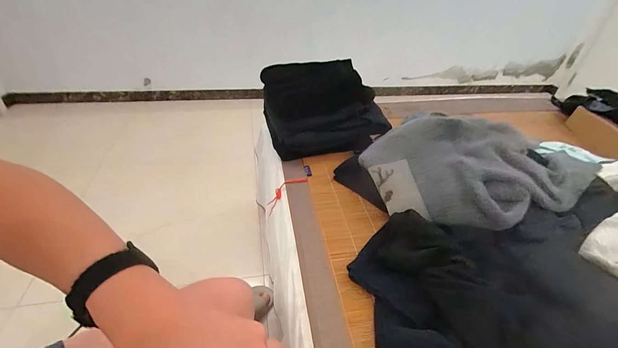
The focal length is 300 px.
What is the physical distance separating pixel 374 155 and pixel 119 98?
2.431 metres

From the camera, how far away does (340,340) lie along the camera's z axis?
49.8 centimetres

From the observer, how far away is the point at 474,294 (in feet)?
1.506

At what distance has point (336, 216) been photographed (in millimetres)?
719

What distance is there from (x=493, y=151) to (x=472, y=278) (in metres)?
0.380

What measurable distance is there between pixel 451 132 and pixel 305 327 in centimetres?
57.5

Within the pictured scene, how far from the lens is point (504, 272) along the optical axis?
0.552 metres

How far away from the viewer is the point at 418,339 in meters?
0.452

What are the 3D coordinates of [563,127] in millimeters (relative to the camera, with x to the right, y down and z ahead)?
(1026, -186, 1203)

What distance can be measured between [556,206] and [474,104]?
0.681m

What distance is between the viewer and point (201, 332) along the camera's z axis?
0.770ft

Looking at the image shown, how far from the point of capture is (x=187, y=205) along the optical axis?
1.762 meters

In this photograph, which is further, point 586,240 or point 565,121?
point 565,121

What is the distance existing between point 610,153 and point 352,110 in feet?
3.093

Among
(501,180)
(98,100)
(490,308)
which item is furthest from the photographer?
(98,100)

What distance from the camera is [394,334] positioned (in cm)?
47.2

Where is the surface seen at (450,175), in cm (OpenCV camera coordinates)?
(32.1, 0.4, 67.4)

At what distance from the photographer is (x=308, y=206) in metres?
0.742

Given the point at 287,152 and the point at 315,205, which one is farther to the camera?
the point at 287,152

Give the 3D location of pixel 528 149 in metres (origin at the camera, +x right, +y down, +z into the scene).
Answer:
(0.579, -0.065, 0.786)

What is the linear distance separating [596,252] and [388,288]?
0.415m

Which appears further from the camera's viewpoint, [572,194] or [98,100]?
[98,100]

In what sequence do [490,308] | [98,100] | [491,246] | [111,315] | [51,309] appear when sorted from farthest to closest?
[98,100] > [51,309] > [491,246] > [490,308] > [111,315]
